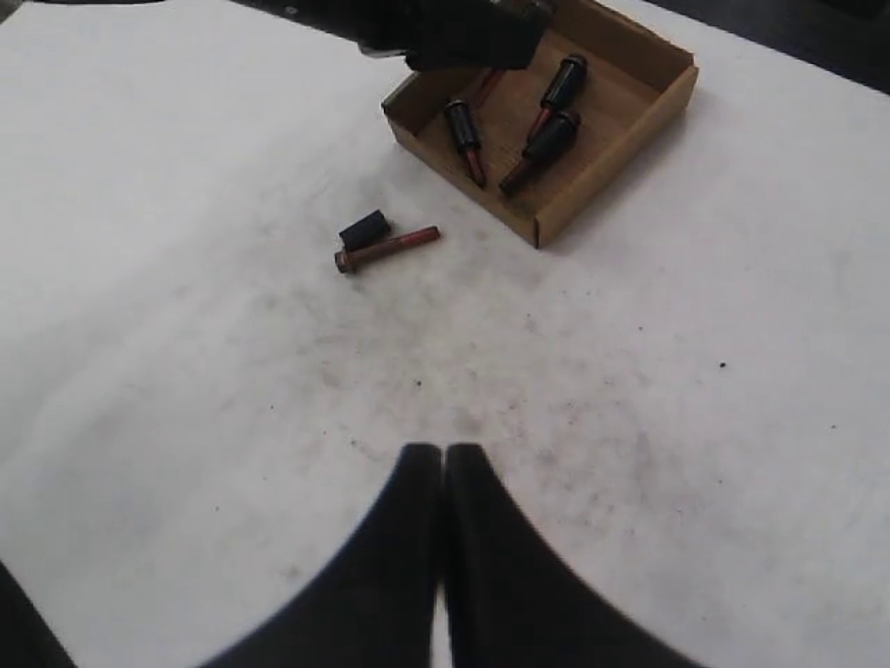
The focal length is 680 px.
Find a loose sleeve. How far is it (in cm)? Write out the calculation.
Position in the image: (363, 227)
Edges: (342, 246), (386, 220)
Apparent span = sqrt((386 - 342)**2 + (246 - 220)**2) = 51 px
Actual span ~ 3.5 cm
Distance from the camera = focal length * actual span / apparent span = 680 * 3.5 / 51 = 46.7 cm
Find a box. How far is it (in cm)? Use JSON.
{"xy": [620, 146], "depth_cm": 42.5}
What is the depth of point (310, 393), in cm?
44.5
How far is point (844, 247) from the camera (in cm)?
41.1
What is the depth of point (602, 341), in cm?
41.9
